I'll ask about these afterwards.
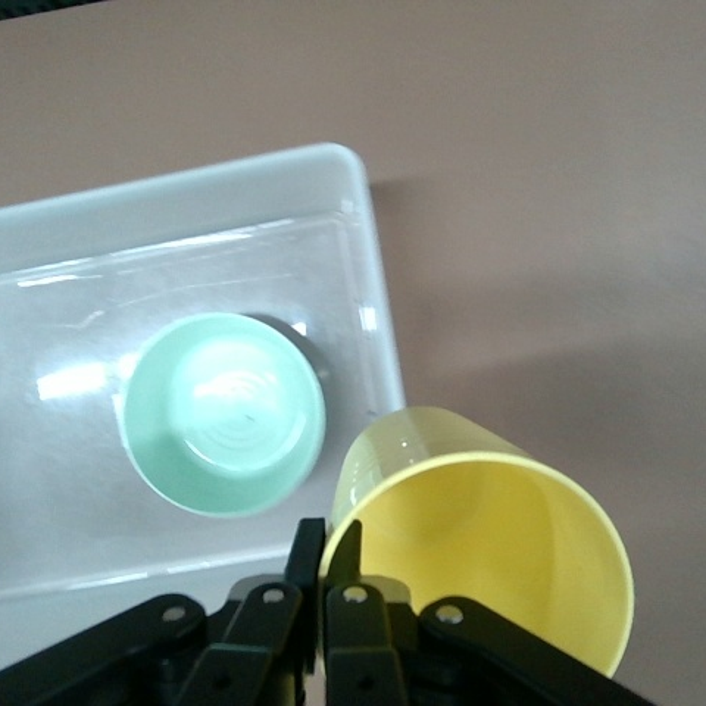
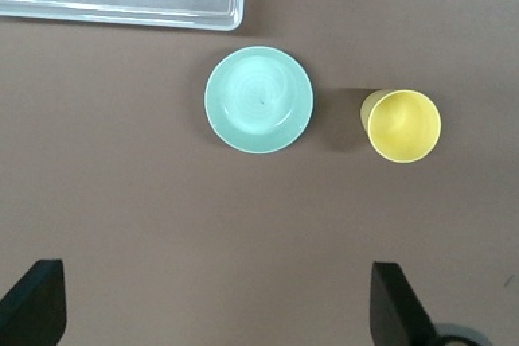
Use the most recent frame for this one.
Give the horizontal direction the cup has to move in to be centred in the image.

Left.

